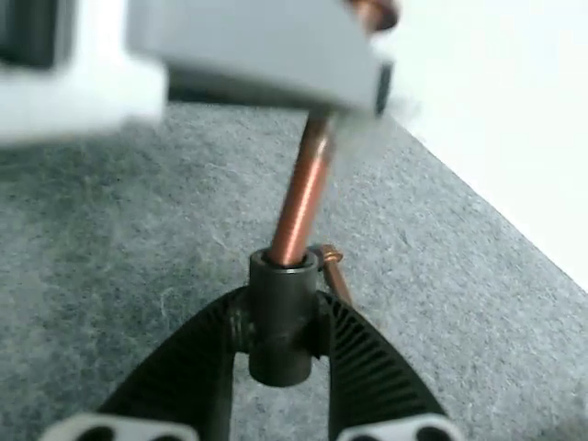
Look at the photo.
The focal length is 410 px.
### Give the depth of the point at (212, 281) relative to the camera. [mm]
226 mm

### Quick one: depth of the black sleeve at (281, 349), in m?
0.114 m

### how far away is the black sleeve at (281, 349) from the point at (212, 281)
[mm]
121 mm

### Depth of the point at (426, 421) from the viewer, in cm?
7.6 cm

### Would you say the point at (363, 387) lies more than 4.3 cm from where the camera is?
yes

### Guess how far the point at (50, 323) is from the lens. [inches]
6.9 in

